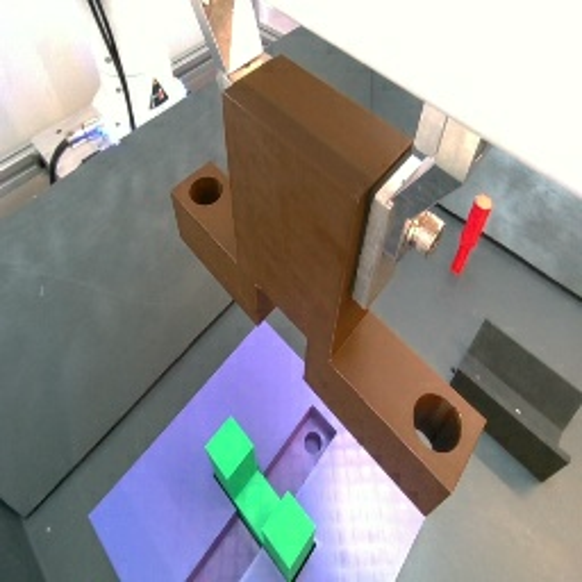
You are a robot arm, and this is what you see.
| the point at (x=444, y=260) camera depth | 55 cm |
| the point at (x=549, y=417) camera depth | 42 cm |
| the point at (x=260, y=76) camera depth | 14 cm |
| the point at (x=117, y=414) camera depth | 42 cm |
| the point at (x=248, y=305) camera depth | 21 cm |
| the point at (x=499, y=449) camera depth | 41 cm |
